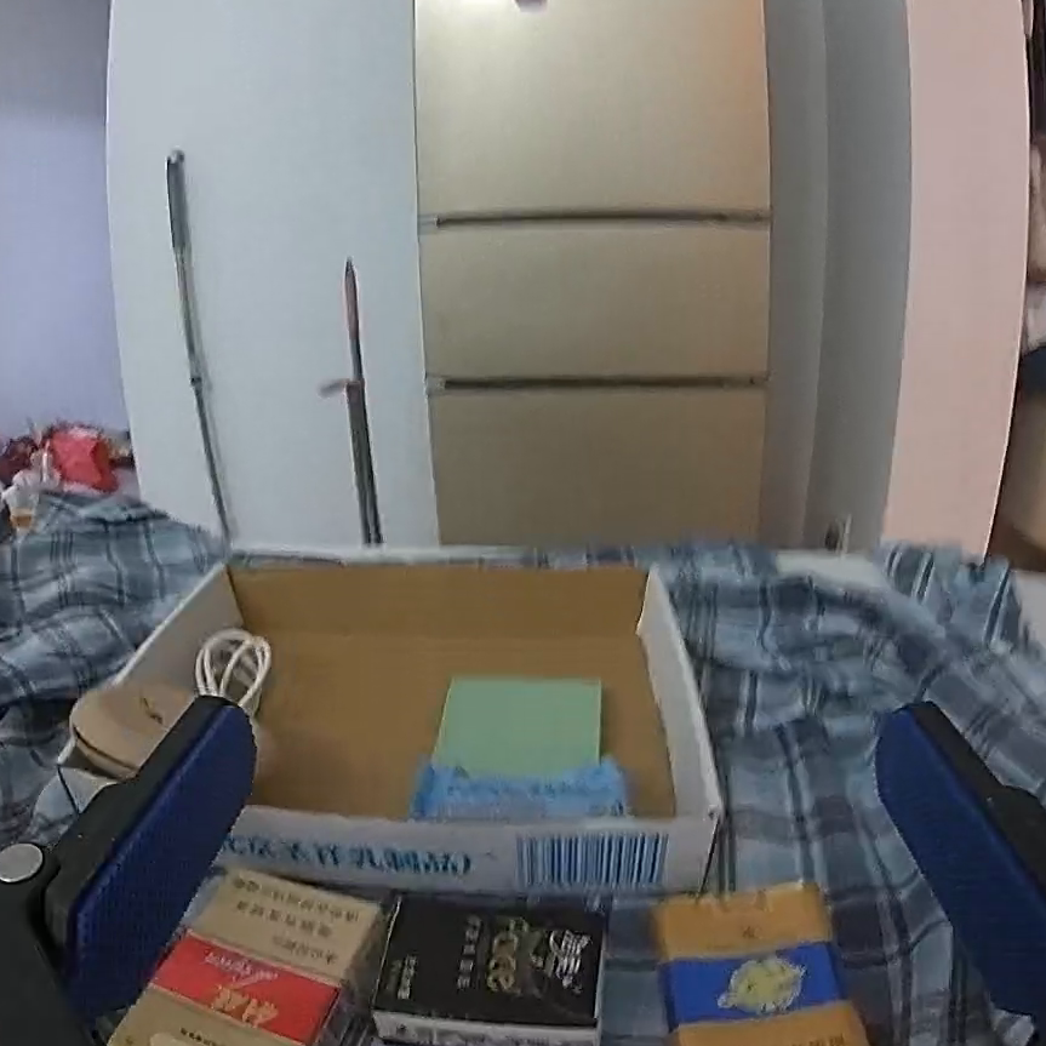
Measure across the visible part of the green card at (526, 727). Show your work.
Actual size ≈ 6.9 cm
Opposite edges: (441, 725), (600, 730)
Size in the image = sqrt((600 - 441)^2 + (730 - 725)^2) = 159 px
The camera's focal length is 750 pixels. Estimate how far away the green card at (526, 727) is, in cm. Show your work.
Distance = focal length * actual size / size in the image = 750 * 6.9 / 159 = 32.5 cm
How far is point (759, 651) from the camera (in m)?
0.370
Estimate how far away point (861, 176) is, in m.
1.256
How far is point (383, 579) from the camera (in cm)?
39.0
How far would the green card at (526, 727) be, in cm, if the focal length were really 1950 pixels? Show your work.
Distance = focal length * actual size / size in the image = 1950 * 6.9 / 159 = 84.6 cm
